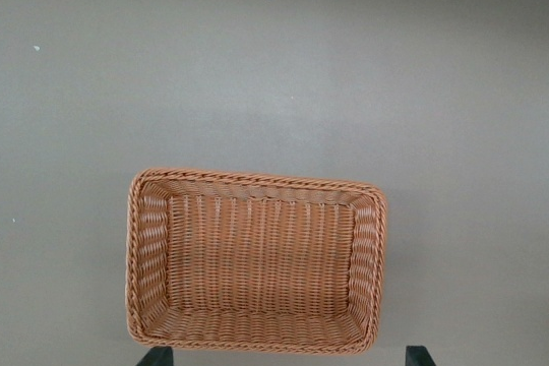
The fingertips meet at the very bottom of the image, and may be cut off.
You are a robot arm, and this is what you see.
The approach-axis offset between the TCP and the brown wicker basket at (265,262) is 42.8 cm.
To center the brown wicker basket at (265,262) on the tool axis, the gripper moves 6.5 cm left and 6.2 cm down.
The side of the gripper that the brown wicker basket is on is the left.
